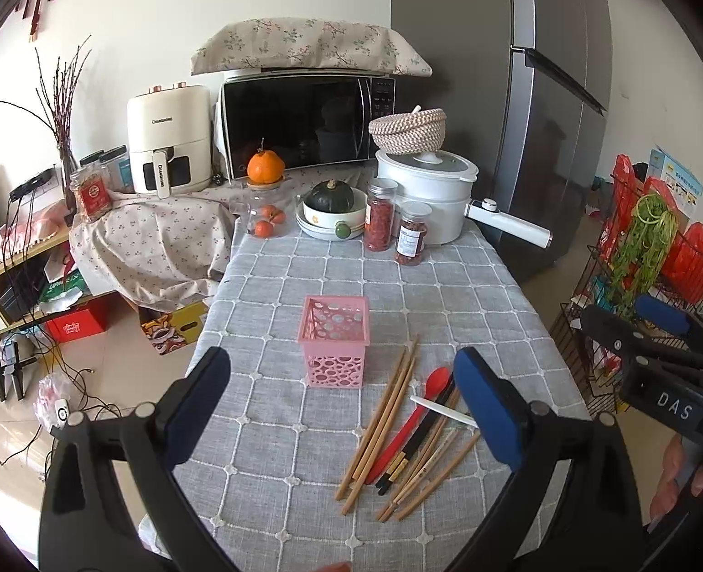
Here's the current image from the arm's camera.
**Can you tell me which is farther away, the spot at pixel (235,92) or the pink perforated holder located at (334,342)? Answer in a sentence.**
Ranking the spot at pixel (235,92) and the pink perforated holder located at (334,342) by depth, the farther comes out as the spot at pixel (235,92).

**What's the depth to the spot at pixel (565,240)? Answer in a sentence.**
The spot at pixel (565,240) is at a depth of 103.6 cm.

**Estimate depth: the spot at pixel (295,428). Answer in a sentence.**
From the viewpoint of this photo, the spot at pixel (295,428) is 30.1 cm away.

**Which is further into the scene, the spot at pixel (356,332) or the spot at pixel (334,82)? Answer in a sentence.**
Between the spot at pixel (356,332) and the spot at pixel (334,82), the greater distance from the camera belongs to the spot at pixel (334,82).

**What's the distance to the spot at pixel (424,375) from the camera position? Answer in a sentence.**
The estimated depth of the spot at pixel (424,375) from the camera is 36.7 cm.

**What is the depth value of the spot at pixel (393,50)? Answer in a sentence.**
Measured from the camera, the spot at pixel (393,50) is 51.7 cm away.

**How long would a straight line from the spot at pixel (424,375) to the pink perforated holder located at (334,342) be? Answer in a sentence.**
Measured in 3D, the distance from the spot at pixel (424,375) to the pink perforated holder located at (334,342) is 15.8 cm.

